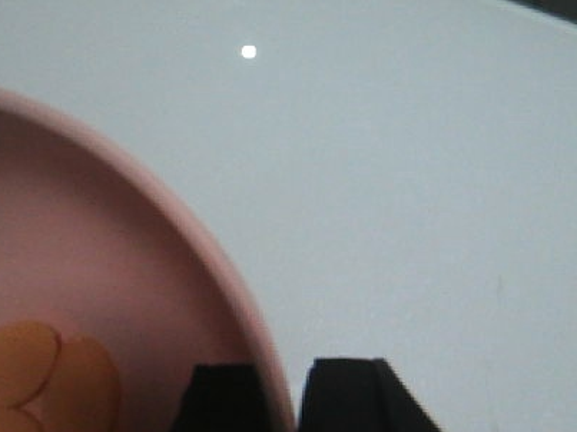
Question: What is the true 3D distance from the spot at pixel [30, 19] to the spot at pixel [490, 60]? (Unit: cm)
Answer: 37.8 cm.

Question: What's nearer the camera in this picture, the spot at pixel [30, 19] or the spot at pixel [443, 198]?
Answer: The spot at pixel [443, 198].

Question: What's the camera's distance to the spot at pixel [431, 198]? (Unit: cm)
Answer: 46.3 cm.

